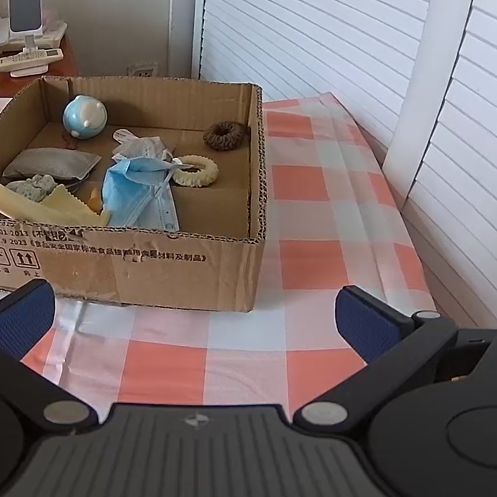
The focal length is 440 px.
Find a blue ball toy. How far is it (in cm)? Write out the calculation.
Position in the image: (84, 117)
Opposite edges: (69, 134), (100, 101)
Apparent size = sqrt((100 - 69)**2 + (134 - 101)**2) = 45 px
Real size ~ 4.7 cm
Distance = focal length * real size / apparent size = 440 * 4.7 / 45 = 46.0 cm
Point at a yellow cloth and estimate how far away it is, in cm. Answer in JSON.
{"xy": [17, 202], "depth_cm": 27.0}
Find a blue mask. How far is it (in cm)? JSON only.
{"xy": [135, 193], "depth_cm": 36.4}
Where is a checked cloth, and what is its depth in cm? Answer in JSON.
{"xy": [304, 252], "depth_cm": 36.3}
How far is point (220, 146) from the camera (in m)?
0.454
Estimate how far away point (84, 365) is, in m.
0.272
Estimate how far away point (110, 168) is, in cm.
41.1
